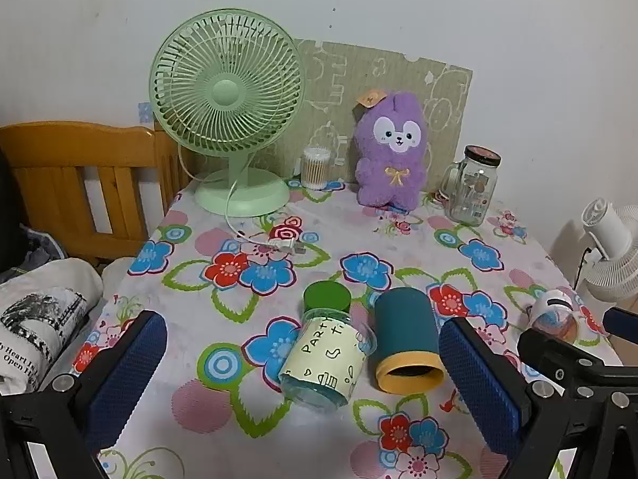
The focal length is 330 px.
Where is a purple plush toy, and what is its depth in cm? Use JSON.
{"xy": [391, 150], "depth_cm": 55.7}
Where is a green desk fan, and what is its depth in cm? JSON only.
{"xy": [227, 115], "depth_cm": 41.2}
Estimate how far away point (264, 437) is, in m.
0.234
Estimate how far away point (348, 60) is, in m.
0.566
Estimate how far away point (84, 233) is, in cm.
73.8
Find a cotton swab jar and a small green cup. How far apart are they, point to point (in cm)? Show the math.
Cotton swab jar: pixel (315, 166), depth ~ 62.4 cm
Small green cup: pixel (326, 297), depth ~ 33.0 cm
Offset in the image plane ~ 18.1 cm
Depth offset = 62.4 - 33.0 = 29.4 cm
Straight-line distance = sqrt(offset in the image plane**2 + depth offset**2) = sqrt(18.1**2 + 29.4**2) = 34.5 cm
